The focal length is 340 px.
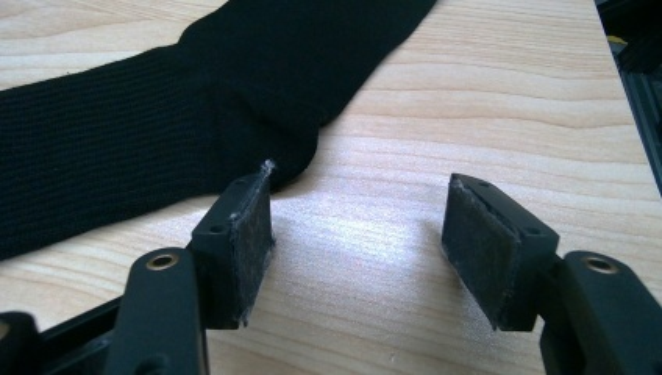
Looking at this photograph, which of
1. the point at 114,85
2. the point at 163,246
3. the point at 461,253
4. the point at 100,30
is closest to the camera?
the point at 461,253

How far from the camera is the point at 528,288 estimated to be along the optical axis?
2.58 inches

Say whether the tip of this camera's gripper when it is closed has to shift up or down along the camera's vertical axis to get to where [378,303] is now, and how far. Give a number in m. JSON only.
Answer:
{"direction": "down", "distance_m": 0.027}

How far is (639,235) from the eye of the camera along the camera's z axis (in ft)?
0.35

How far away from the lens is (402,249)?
0.343ft

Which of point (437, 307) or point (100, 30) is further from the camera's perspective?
point (100, 30)

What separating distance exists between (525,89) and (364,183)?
0.08m

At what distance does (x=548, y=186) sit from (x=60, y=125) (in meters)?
0.17

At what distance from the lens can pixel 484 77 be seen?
0.14 metres

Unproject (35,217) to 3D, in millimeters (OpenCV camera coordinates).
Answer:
(-93, 10, 106)

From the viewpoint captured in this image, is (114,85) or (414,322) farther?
(114,85)

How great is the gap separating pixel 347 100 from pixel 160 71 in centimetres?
7.6

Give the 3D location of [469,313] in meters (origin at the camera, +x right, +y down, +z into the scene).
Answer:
(0.039, 0.036, 0.096)

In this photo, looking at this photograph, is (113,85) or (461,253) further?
(113,85)

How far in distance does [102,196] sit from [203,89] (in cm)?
5.2

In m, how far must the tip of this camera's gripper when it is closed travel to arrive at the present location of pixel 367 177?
0.01

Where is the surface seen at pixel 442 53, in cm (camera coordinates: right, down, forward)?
(4.9, -5.9, 14.9)

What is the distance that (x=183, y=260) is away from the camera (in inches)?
2.52

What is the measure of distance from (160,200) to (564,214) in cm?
13.2

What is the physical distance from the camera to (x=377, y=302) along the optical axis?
0.318 feet

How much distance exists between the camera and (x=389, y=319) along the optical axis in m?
0.10

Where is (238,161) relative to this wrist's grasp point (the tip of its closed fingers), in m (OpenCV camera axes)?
(-0.040, -0.015, 0.003)

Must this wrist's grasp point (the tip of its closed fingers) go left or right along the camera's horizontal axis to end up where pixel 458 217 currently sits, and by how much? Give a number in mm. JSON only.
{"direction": "right", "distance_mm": 23}

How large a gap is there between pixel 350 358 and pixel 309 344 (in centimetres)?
1.1

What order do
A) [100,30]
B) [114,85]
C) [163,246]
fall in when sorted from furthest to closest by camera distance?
[100,30]
[114,85]
[163,246]

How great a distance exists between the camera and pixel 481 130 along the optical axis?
0.13 m

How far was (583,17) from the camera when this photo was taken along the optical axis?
162mm
